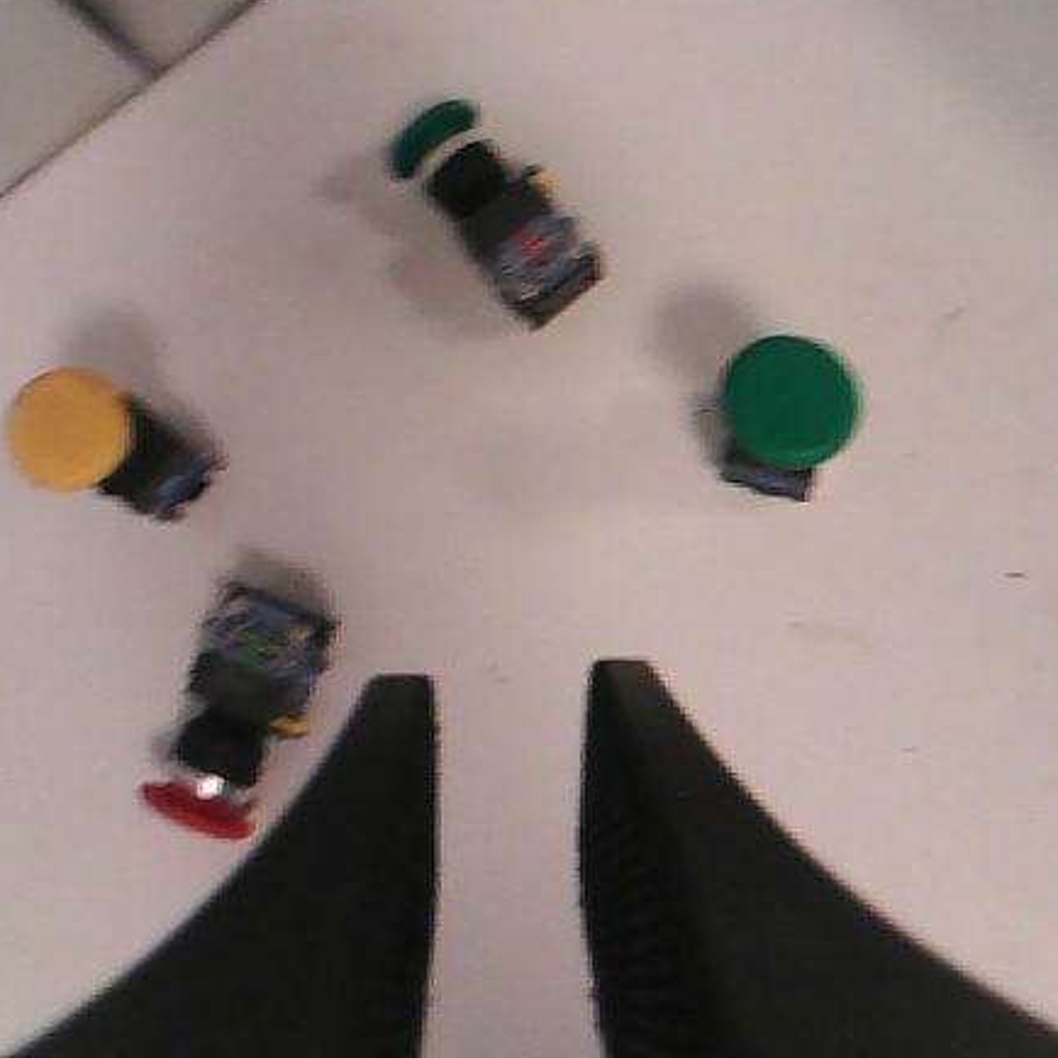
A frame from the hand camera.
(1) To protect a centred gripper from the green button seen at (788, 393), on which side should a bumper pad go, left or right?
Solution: right
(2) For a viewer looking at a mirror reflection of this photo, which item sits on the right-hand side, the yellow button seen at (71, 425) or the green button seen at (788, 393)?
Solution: the yellow button
